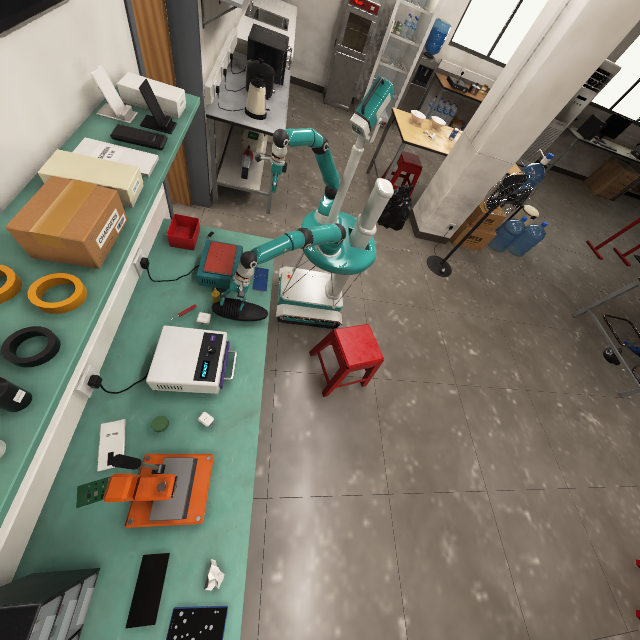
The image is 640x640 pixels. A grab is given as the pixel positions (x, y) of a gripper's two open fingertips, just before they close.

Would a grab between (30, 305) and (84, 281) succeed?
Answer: Yes

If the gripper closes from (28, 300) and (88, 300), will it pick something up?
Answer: Yes

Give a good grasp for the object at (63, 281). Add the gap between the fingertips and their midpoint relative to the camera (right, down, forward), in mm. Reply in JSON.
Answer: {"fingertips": [[31, 307], [86, 284]], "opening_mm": 90, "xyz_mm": [-491, -46, 520]}

